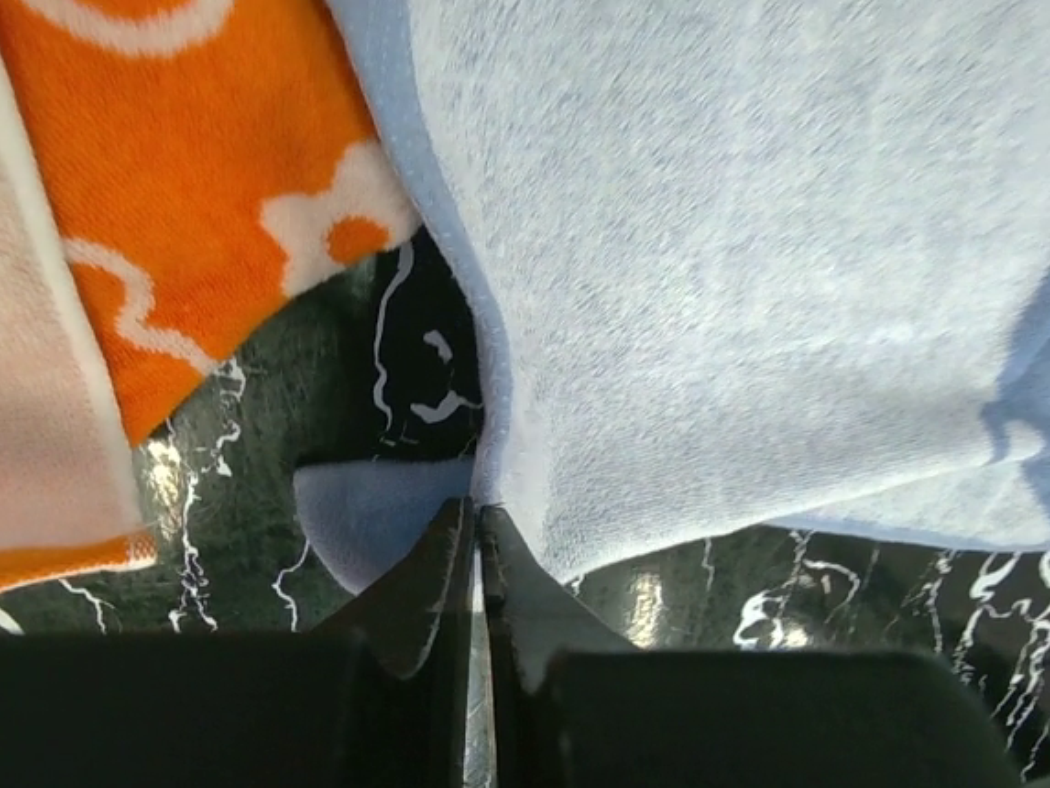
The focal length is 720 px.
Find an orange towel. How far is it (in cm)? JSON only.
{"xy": [217, 175], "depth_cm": 14.9}
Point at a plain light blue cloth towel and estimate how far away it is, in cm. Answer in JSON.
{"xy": [746, 217], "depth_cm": 21.7}
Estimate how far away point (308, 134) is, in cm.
14.6
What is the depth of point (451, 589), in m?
0.094
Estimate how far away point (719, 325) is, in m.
0.230
